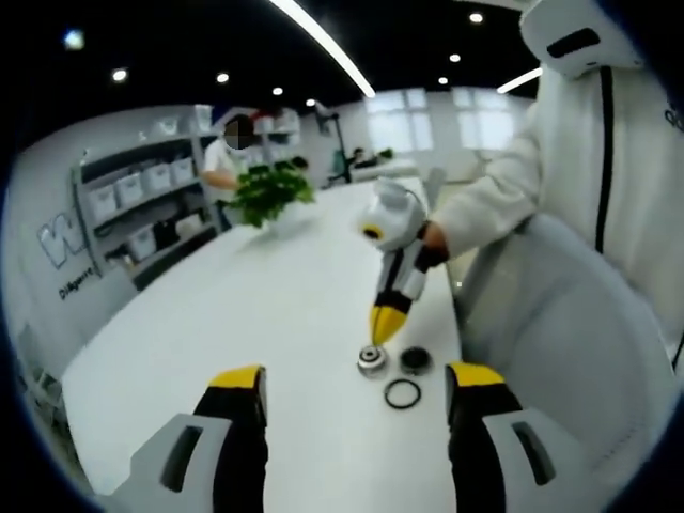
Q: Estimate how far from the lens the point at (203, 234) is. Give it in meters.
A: about 2.52 m
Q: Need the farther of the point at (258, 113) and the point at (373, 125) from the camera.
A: the point at (373, 125)
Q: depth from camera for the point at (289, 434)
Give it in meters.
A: about 0.21 m
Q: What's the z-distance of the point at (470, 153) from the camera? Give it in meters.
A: about 4.17 m
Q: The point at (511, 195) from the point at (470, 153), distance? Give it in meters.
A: about 5.21 m
